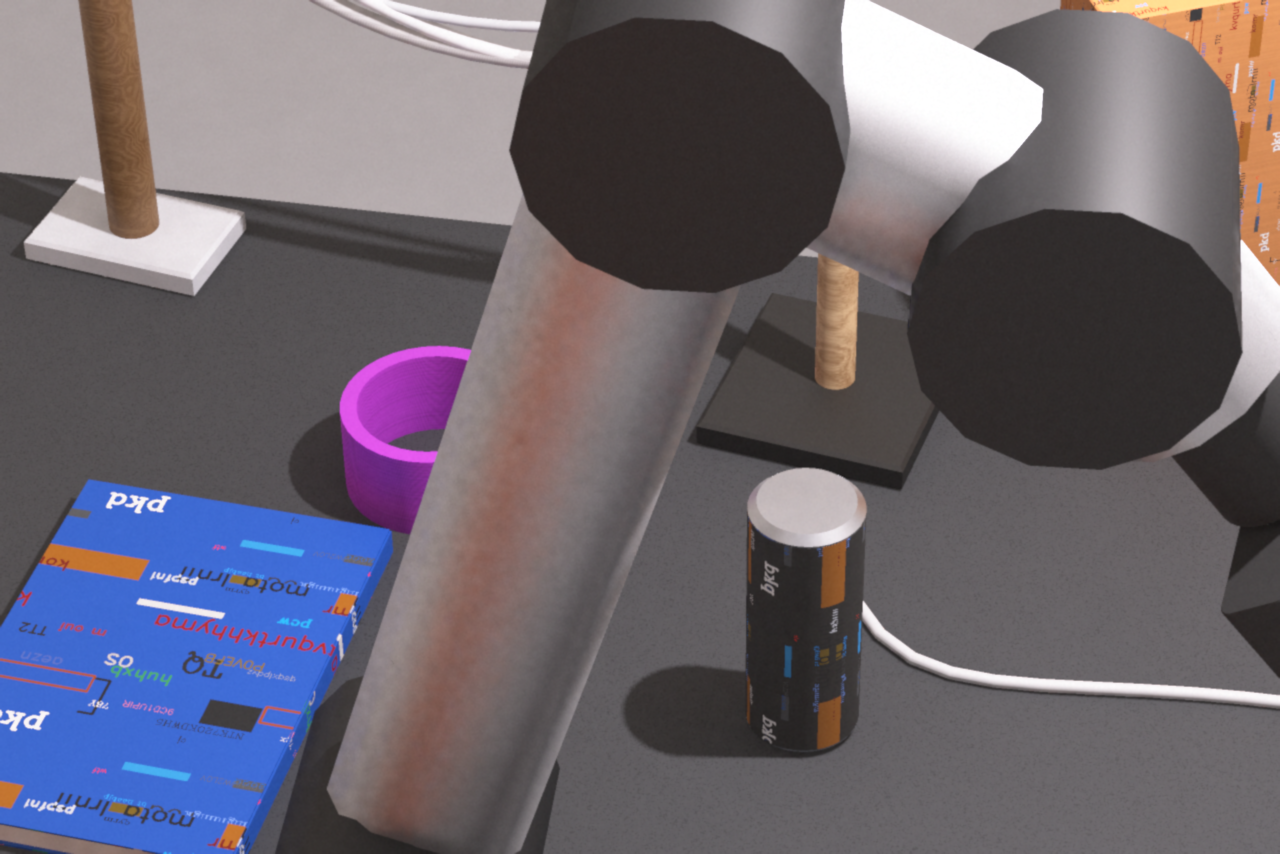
- How far away does the can @ (804, 608) sit from the point where this was shot (meters)?
- The distance from the camera to the can @ (804, 608) comes out to 1.54 m.
- From the camera, how far is pixel (50, 722) (meters)?
- The depth at pixel (50, 722) is 1.61 m.
- What's the distance between pixel (662, 587) and the can @ (804, 608) (meters)?
- Between pixel (662, 587) and the can @ (804, 608), the distance is 0.16 m.
- Along the viewing direction, how far away is pixel (242, 475) (meters)?
- Measured from the camera, pixel (242, 475) is 1.76 m away.
- How far from pixel (1, 454) is pixel (1242, 218) (meters)?
- The actual distance between pixel (1242, 218) and pixel (1, 454) is close to 0.64 m.
